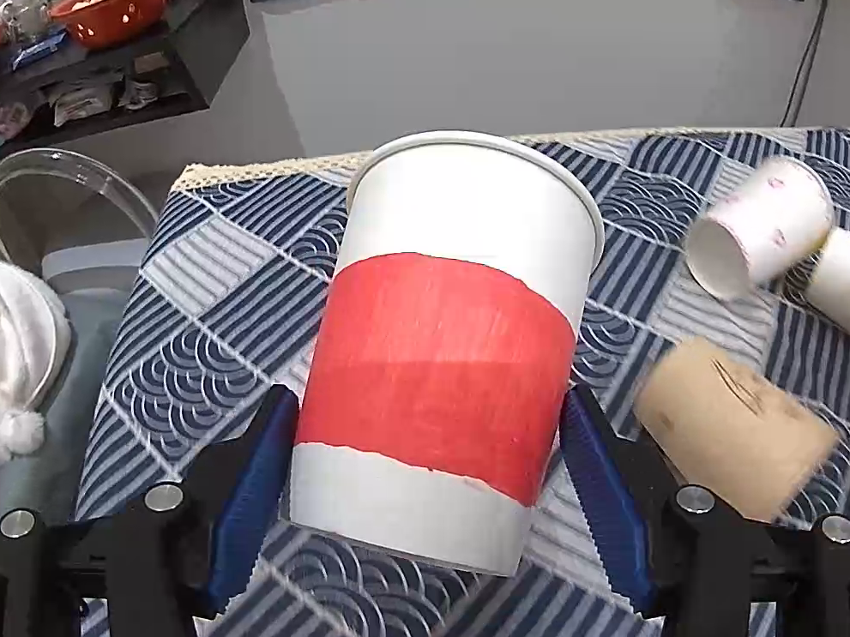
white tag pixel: not in the image
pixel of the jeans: no jeans visible
sensor-to-red cup located at column 442, row 364 distance: 0.100 metres
